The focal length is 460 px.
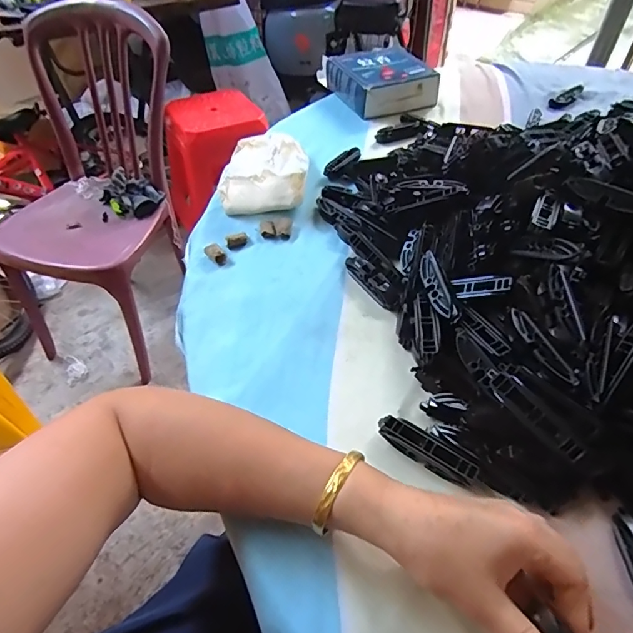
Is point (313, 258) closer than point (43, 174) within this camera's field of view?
Yes

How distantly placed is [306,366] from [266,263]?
14.7 centimetres

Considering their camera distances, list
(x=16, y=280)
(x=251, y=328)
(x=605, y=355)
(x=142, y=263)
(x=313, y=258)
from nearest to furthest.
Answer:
(x=605, y=355) < (x=251, y=328) < (x=313, y=258) < (x=16, y=280) < (x=142, y=263)

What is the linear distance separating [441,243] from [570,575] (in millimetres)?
302

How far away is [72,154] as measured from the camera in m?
1.396

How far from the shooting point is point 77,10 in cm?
118.3

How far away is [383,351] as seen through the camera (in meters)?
0.414

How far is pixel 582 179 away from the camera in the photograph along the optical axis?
0.418m

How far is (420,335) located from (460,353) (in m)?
0.035

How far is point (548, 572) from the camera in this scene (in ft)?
0.801

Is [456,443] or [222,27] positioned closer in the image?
[456,443]

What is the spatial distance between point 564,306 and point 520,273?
2.01 inches

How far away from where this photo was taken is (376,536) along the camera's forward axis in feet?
0.827

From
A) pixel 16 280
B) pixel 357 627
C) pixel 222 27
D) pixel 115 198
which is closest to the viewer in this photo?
pixel 357 627

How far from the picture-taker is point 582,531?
12.30 inches

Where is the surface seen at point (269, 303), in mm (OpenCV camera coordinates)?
(-47, -13, 457)

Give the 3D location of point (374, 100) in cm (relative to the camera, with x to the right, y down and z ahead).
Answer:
(9.3, -34.3, 72.1)

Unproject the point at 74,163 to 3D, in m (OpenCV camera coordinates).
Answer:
(-0.719, -0.454, 1.344)

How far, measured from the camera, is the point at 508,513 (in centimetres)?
25.9

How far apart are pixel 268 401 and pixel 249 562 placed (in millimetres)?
118

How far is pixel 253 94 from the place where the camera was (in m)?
2.350

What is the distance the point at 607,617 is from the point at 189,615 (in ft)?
0.976
